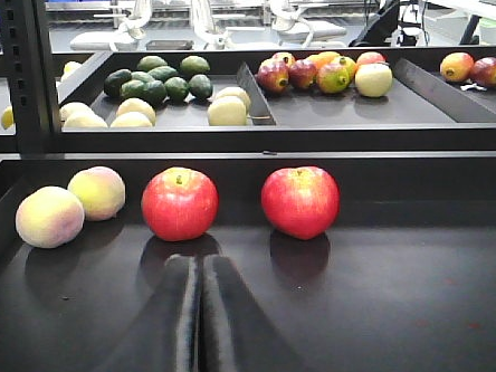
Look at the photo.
(1) What's the distance from my viewpoint to the dark red apple located at (298, 196)? Roughly is fine. Don't use digits.
Solution: sixty-eight centimetres
(2) Give your best guess for how wide the dark red apple located at (298, 196) is. Roughly is fine. Don't use digits.
Solution: ten centimetres
